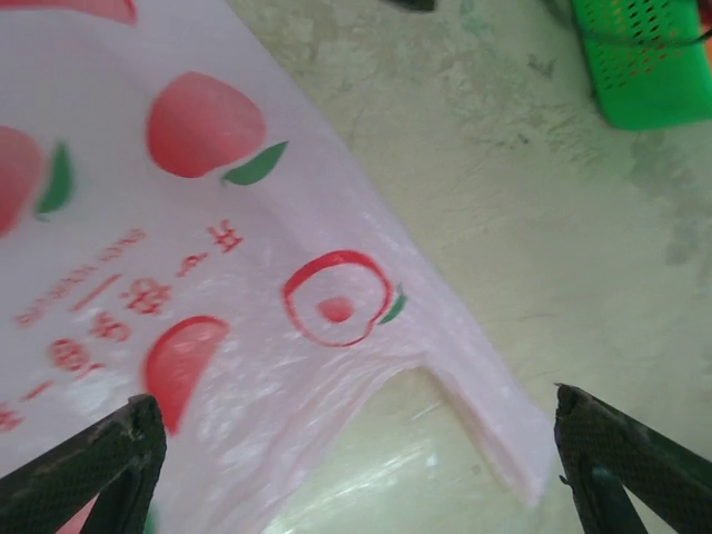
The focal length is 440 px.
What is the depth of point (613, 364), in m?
0.36
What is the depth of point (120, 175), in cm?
21.9
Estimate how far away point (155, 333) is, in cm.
21.3
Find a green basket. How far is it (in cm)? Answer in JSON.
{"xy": [651, 78], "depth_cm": 33.4}
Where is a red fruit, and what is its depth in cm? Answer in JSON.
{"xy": [204, 125], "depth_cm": 22.1}
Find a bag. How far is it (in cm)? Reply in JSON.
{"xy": [206, 258], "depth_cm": 22.8}
